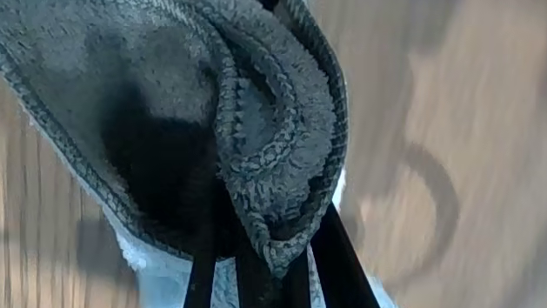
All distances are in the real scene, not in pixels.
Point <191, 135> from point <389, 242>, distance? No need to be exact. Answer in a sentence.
The real-world distance between point <191, 135> and point <389, 242> is approximately 12 cm.

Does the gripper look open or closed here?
The gripper looks closed around the bunched end of the grey fabric.

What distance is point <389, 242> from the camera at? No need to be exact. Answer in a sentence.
Seen from the camera, point <389, 242> lies at a depth of 24 cm.

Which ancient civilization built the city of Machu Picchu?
Machu Picchu was built by the Inca in the fifteenth century.

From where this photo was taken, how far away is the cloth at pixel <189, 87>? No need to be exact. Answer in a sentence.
Looking through the camera, the cloth at pixel <189, 87> is about 15 cm away.

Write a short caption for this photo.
A folded grey cloth with stitched edges is seen up close above a wood-grain surface.

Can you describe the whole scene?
A soft grey cloth with stitched edges is folded and bunched near the black fingers of a gripper at the bottom of the view. Some pale, fluffy fabric shows beneath it. Behind them is a light brown wood-grain surface that looks blurry, with soft shadows on the right.

